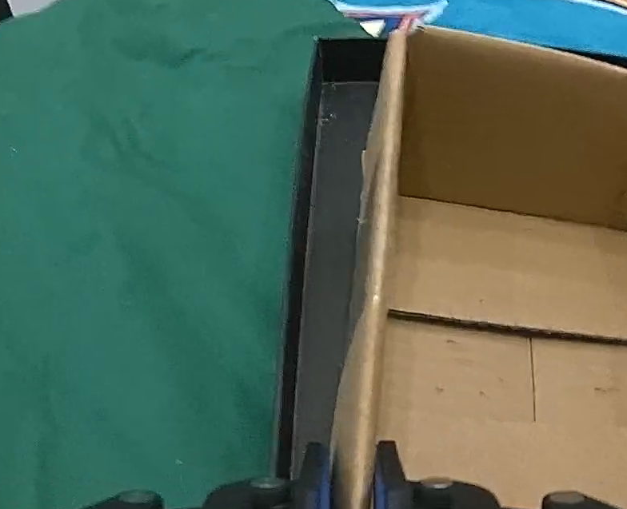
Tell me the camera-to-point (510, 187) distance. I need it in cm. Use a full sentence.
Point (510, 187) sits 26.0cm from the camera.
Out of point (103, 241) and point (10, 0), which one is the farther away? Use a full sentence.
Measured from the camera, the farther of point (103, 241) and point (10, 0) is point (10, 0).
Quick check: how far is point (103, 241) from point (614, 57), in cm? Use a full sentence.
From point (103, 241) to point (614, 57) it is 31.4cm.
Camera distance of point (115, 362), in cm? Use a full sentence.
The range from the camera to point (115, 362) is 25.8cm.
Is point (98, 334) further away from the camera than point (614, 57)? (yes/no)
No.
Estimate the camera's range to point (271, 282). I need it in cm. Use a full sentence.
Along the camera's viewing axis, point (271, 282) is 28.0cm out.
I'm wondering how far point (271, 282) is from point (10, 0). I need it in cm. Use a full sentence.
A straight line from point (10, 0) to point (271, 282) would be 149.8cm long.
